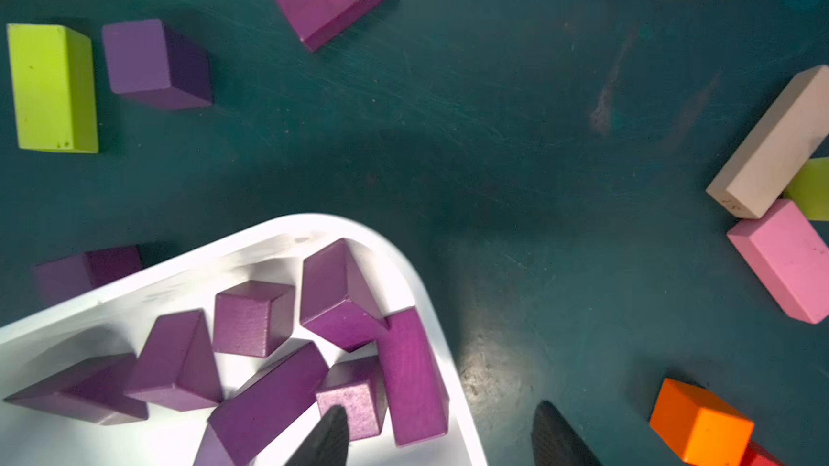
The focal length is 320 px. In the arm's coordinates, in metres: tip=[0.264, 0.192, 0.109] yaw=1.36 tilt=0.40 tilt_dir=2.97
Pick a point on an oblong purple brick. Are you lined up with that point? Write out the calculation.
Oblong purple brick: pixel (415, 389)
Spot straight below the gripper: (435, 378)
Offset right in the picture ~ -0.011 m
Offset up in the picture ~ -0.025 m
Picture right, in the arm's axes = (cos(yaw), sin(yaw)) = (cos(1.36), sin(1.36)) = (0.209, 0.978)
Picture up, in the arm's axes = (-sin(yaw), cos(yaw)) = (-0.978, 0.209)
Move = offset right * picture right + offset up * picture up = -0.011 * (0.209, 0.978) + (-0.025) * (-0.978, 0.209) = (0.022, -0.016) m
New position = tip + move = (0.264, 0.192) + (0.022, -0.016) = (0.286, 0.176) m
Distance to move = sqrt(0.022**2 + (-0.016)**2) = 0.027 m
Lined up (within 0.02 m)? 0.027 >= 0.02, so no
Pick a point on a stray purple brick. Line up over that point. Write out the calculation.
Stray purple brick: pixel (173, 380)
Spot straight below the gripper: (435, 378)
Offset right in the picture ~ -0.135 m
Offset up in the picture ~ -0.020 m
Picture right, in the arm's axes = (cos(yaw), sin(yaw)) = (cos(1.36), sin(1.36)) = (0.209, 0.978)
Picture up, in the arm's axes = (-sin(yaw), cos(yaw)) = (-0.978, 0.209)
Move = offset right * picture right + offset up * picture up = -0.135 * (0.209, 0.978) + (-0.020) * (-0.978, 0.209) = (-0.009, -0.136) m
New position = tip + move = (0.264, 0.192) + (-0.009, -0.136) = (0.255, 0.056) m
Distance to move = sqrt((-0.009)**2 + (-0.136)**2) = 0.136 m
Already lined up (within 0.02 m)? 0.136 >= 0.02, so no
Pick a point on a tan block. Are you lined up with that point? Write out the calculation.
Tan block: pixel (785, 119)
Spot straight below the gripper: (435, 378)
Offset right in the picture ~ 0.180 m
Offset up in the picture ~ 0.109 m
Picture right, in the arm's axes = (cos(yaw), sin(yaw)) = (cos(1.36), sin(1.36)) = (0.209, 0.978)
Picture up, in the arm's axes = (-sin(yaw), cos(yaw)) = (-0.978, 0.209)
Move = offset right * picture right + offset up * picture up = 0.180 * (0.209, 0.978) + 0.109 * (-0.978, 0.209) = (-0.069, 0.199) m
New position = tip + move = (0.264, 0.192) + (-0.069, 0.199) = (0.195, 0.391) m
Distance to move = sqrt((-0.069)**2 + 0.199**2) = 0.211 m
Lined up (within 0.02 m)? 0.211 >= 0.02, so no
